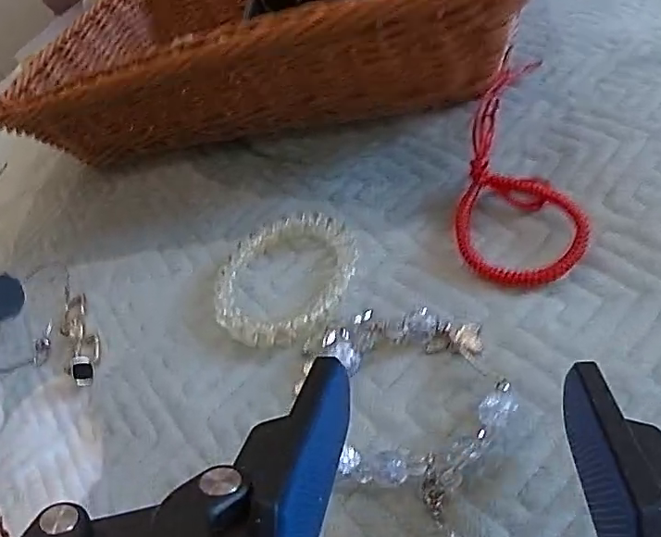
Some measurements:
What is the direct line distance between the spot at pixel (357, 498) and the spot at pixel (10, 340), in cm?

Approx. 18.9 centimeters

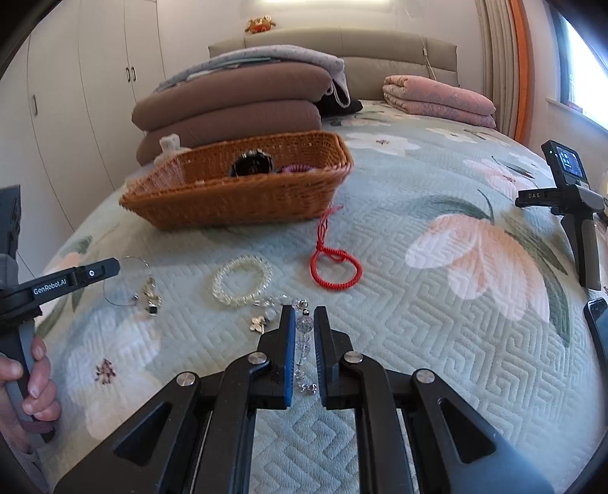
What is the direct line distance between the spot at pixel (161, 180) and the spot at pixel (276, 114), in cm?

Approx. 39.8 centimeters

